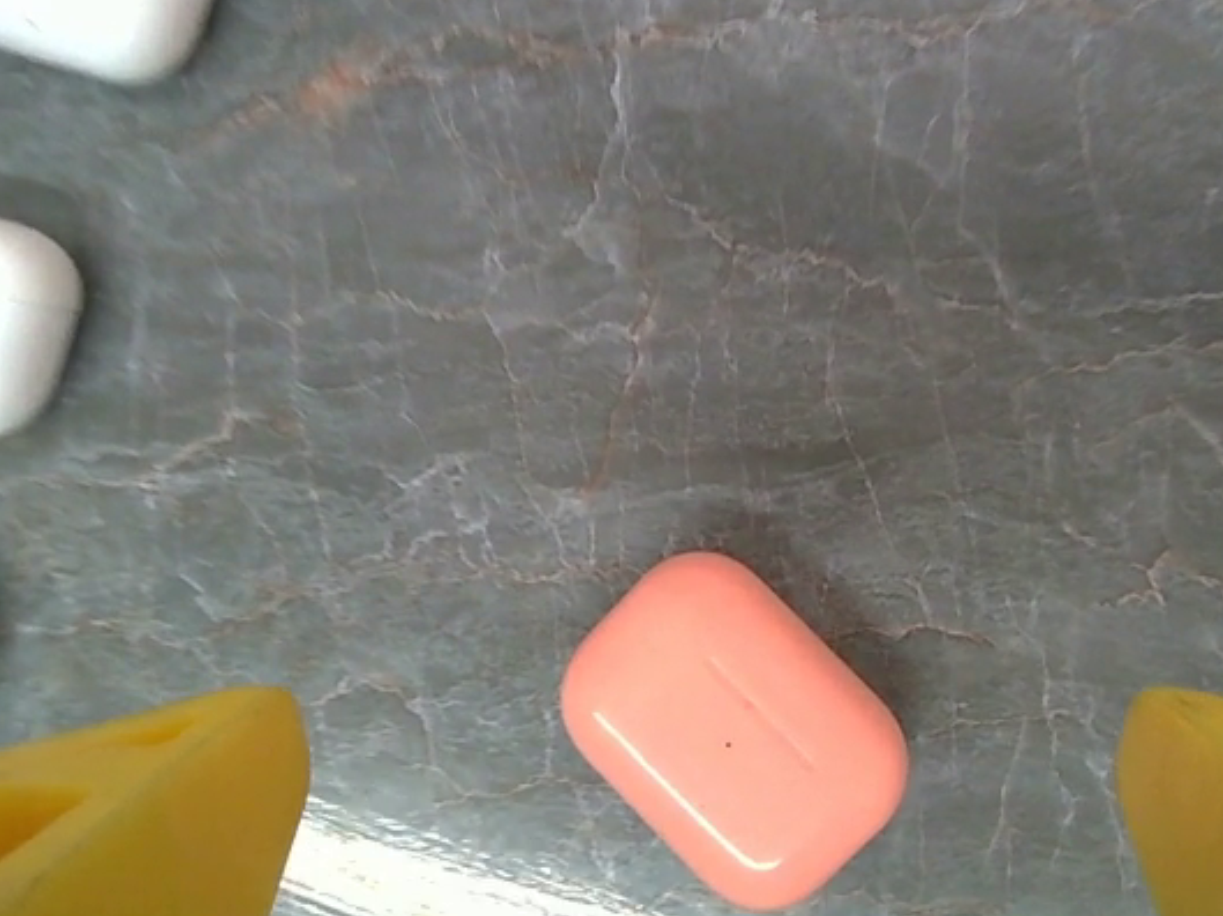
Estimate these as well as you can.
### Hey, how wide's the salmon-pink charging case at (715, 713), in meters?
roughly 0.058 m

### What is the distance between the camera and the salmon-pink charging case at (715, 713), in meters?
roughly 0.154 m

